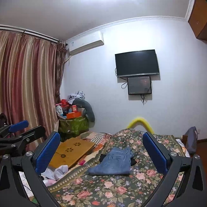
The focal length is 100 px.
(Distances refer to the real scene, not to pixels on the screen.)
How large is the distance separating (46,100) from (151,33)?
235.9cm

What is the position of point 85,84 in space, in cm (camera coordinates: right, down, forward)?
(-38.3, -40.5, 200.7)

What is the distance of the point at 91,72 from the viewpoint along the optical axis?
192.4 cm

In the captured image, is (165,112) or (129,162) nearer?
(129,162)

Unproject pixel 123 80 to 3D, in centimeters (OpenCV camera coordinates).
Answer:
(34.7, -40.4, 168.5)

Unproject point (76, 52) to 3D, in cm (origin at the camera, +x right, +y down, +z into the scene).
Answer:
(-62.4, -119.2, 199.5)

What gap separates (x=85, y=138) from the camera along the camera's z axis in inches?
46.04

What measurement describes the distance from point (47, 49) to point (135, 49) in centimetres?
183.1

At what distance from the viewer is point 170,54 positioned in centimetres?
125.9

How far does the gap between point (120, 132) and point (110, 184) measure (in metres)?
0.66

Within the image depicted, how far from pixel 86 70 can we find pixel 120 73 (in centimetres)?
76.4

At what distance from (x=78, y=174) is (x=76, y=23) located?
228.8cm

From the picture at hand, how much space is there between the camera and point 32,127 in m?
1.29

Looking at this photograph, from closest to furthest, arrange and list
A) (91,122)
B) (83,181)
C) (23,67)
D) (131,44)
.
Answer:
(83,181) < (23,67) < (131,44) < (91,122)

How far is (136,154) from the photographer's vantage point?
0.63 m

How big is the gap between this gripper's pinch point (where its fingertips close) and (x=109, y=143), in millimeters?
828

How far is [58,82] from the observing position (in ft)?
6.74

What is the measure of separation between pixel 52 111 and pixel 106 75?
1233mm

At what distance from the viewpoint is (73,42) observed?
1867 millimetres

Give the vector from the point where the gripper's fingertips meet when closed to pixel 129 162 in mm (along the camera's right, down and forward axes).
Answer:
(151, 293, 344)

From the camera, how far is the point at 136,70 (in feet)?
4.91

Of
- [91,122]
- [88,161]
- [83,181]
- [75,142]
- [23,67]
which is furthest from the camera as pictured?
[91,122]

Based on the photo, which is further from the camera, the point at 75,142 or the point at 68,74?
the point at 68,74

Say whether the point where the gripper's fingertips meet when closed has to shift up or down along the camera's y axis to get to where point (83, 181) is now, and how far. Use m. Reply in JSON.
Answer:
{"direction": "down", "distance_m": 0.389}

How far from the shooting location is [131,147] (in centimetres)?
75.6

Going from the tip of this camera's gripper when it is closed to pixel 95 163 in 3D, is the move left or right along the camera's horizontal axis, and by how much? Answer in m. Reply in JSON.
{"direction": "left", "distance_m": 0.053}

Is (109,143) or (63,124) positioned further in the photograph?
(63,124)
